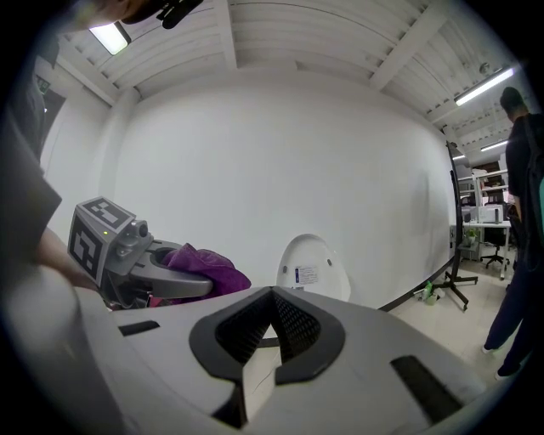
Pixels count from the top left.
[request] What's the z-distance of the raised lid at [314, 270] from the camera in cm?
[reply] 67.6 centimetres
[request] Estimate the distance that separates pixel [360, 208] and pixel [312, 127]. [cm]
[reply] 73.8 centimetres
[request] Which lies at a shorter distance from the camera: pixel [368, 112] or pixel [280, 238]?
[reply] pixel [280, 238]
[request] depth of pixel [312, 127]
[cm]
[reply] 86.6 centimetres
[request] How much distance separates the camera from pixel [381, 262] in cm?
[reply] 90.3 centimetres
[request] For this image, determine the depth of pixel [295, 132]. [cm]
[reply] 84.8 centimetres
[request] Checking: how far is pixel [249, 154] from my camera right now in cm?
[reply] 80.3 centimetres
